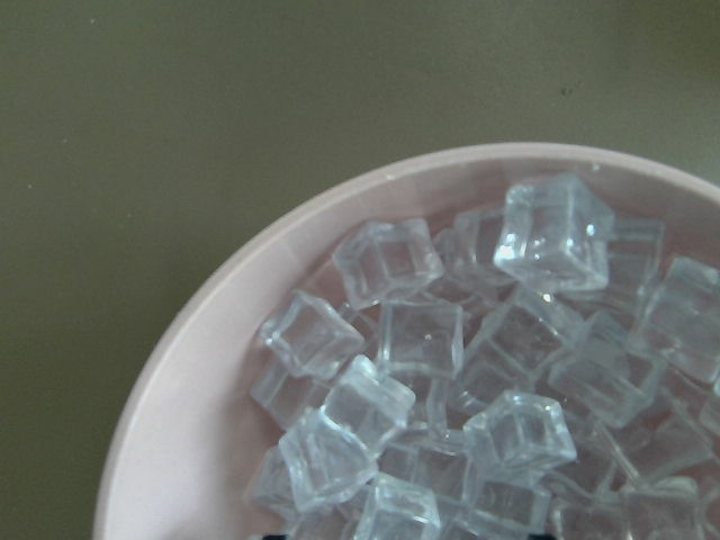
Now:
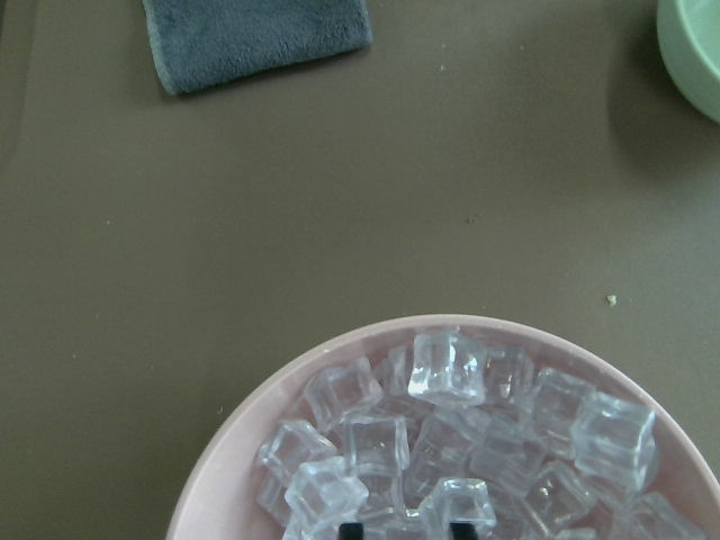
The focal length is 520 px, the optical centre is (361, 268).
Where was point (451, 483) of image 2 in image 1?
[517, 399]
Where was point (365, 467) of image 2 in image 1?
[401, 366]
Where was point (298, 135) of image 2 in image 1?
out of view
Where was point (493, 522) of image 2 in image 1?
[572, 454]
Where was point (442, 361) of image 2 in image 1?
[549, 219]
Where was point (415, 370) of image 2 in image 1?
[506, 232]
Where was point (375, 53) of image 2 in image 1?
out of view
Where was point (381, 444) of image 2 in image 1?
[428, 338]
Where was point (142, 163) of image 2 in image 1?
out of view
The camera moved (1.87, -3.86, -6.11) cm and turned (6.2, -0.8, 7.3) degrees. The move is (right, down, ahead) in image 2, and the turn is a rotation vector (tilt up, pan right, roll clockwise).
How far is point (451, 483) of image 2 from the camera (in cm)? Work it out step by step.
Match in image 1: (517, 399)
Lens distortion: small
Corrected for the turn = (517, 399) rotated by (-6.2, 0.8, -7.3) degrees = (550, 439)
Parallax in x = 550 - 451 = 99 px
Pixels from centre = 550 - 361 = 189 px
Depth = (focal length * move right - pixels from centre * move ahead) / parallax = (520 * 1.87 - 189 * (-6.11)) / 99 = (972.4 - (-1154.79)) / 99 = 2127.19 / 99 = 21.5 cm
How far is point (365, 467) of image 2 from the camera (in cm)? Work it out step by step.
Match in image 1: (401, 366)
Lens distortion: small
Corrected for the turn = (401, 366) rotated by (-6.2, 0.8, -7.3) degrees = (426, 419)
Parallax in x = 426 - 365 = 61 px
Pixels from centre = 426 - 361 = 65 px
Depth = (focal length * move right - pixels from centre * move ahead) / parallax = (520 * 1.87 - 65 * (-6.11)) / 61 = (972.4 - (-397.15)) / 61 = 1369.55 / 61 = 22.5 cm
